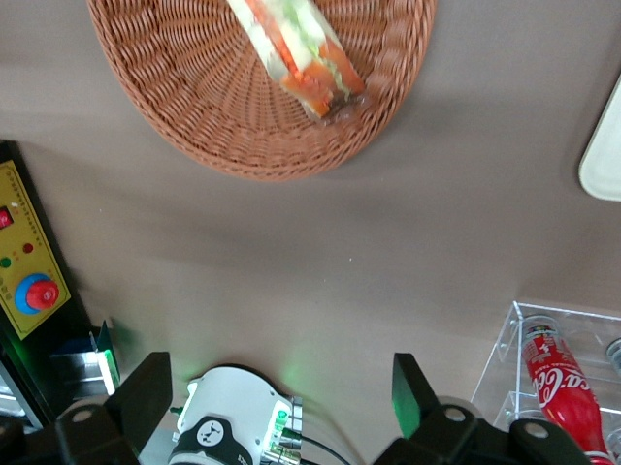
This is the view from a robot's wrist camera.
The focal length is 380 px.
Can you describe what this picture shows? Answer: A robot gripper is over a grey surface with a wicker basket holding a wrapped item of food, a clear container with a red bottle, and a yellow panel with buttons.
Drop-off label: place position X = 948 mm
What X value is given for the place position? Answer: 948 mm
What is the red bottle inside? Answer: A clear plastic container
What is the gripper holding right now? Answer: Nothing
Find the distance between the sandwich at (301, 53) and the camera. Answer: I'd estimate 25.2 centimetres.
